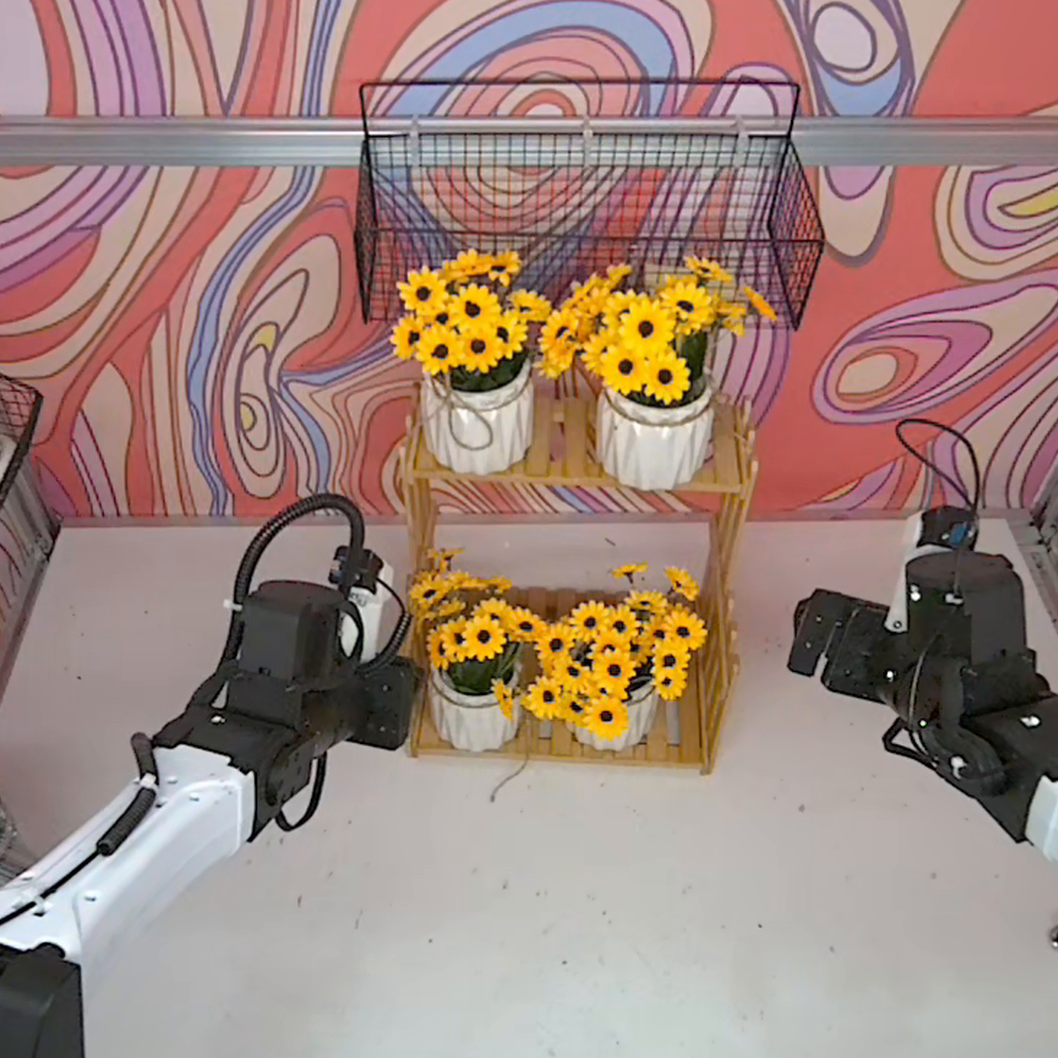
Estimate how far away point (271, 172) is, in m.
0.962
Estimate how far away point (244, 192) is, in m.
0.974
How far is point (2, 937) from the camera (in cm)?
46.1
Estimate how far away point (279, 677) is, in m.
0.676
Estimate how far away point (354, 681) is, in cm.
78.1
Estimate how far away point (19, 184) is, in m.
0.955
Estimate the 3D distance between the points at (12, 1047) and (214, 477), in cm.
87.0
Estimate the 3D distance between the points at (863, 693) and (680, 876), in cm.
27.3
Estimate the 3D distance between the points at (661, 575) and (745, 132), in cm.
38.0
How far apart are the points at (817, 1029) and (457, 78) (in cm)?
85.1
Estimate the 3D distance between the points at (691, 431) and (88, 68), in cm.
58.7
